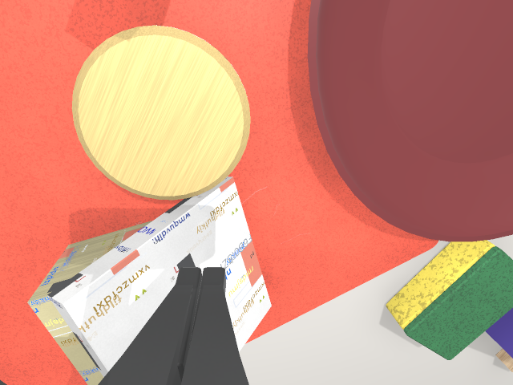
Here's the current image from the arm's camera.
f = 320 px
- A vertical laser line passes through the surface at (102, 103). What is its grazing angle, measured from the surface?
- roughly 90 deg
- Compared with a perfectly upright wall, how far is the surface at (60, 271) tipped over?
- roughly 0 deg
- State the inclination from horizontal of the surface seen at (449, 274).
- roughly 89 deg
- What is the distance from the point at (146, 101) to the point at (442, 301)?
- roughly 24.3 cm
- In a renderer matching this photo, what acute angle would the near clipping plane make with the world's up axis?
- roughly 65 deg
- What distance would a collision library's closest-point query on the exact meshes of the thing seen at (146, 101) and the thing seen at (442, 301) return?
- roughly 18.7 cm
